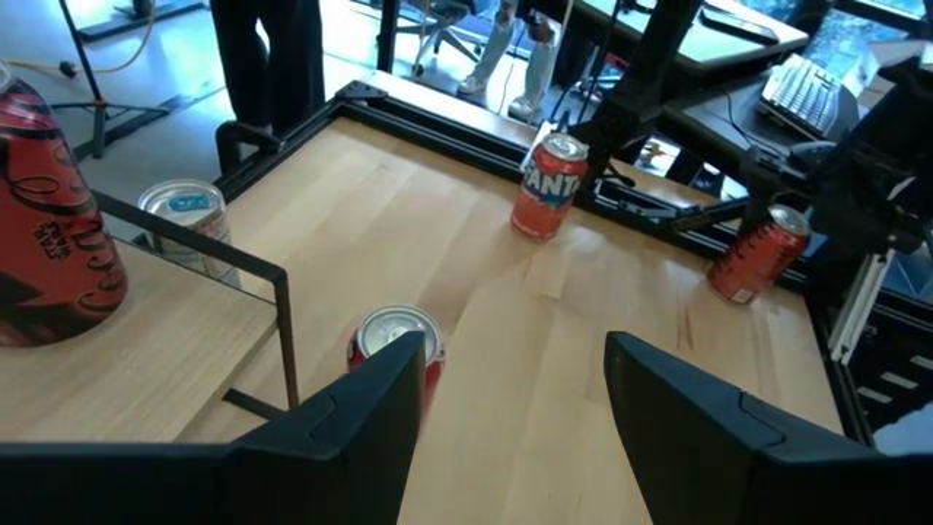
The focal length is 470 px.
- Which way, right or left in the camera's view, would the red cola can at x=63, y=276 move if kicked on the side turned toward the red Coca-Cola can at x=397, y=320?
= left
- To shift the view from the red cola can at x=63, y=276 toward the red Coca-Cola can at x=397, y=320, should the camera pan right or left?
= right
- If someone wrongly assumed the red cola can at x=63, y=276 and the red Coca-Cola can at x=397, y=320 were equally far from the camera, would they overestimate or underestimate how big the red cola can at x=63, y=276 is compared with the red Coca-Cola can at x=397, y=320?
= overestimate
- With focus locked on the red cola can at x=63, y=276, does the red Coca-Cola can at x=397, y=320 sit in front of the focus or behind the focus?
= behind the focus
